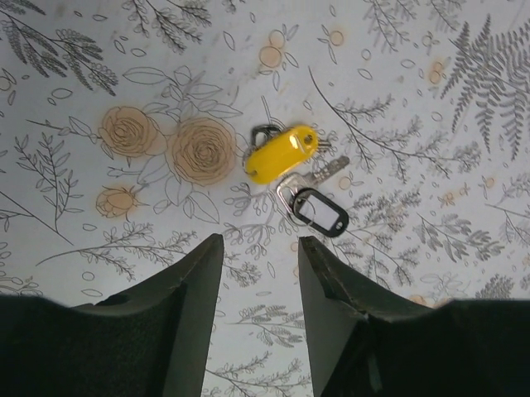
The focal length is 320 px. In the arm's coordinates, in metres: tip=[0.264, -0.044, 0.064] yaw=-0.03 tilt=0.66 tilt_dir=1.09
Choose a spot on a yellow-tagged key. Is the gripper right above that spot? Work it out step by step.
Yellow-tagged key: at (295, 145)
Spot straight below the gripper: (232, 209)
Error right in the image ≈ 0.038 m
Error up in the image ≈ 0.038 m
Image right, in the arm's axes = (cos(yaw), sin(yaw)) = (cos(-0.03), sin(-0.03)) = (1.000, -0.030)
Image up, in the arm's axes = (-sin(yaw), cos(yaw)) = (0.030, 1.000)
Move = error right × image right + error up × image up = 0.038 × (1.000, -0.030) + 0.038 × (0.030, 1.000) = (0.039, 0.037) m
New position = tip + move = (0.264, -0.044) + (0.039, 0.037) = (0.303, -0.007) m
Distance to move = √(0.039² + 0.037²) = 0.054 m
Lined up (within 0.02 m)? 0.054 ≥ 0.02, so no
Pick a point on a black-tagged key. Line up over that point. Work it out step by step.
Black-tagged key: at (313, 208)
Spot straight below the gripper: (232, 209)
Error right in the image ≈ 0.053 m
Error up in the image ≈ -0.004 m
Image right, in the arm's axes = (cos(yaw), sin(yaw)) = (cos(-0.03), sin(-0.03)) = (1.000, -0.030)
Image up, in the arm's axes = (-sin(yaw), cos(yaw)) = (0.030, 1.000)
Move = error right × image right + error up × image up = 0.053 × (1.000, -0.030) + (-0.004) × (0.030, 1.000) = (0.053, -0.006) m
New position = tip + move = (0.264, -0.044) + (0.053, -0.006) = (0.317, -0.050) m
Distance to move = √(0.053² + (-0.006)²) = 0.053 m
Already lined up (within 0.02 m)? 0.053 ≥ 0.02, so no
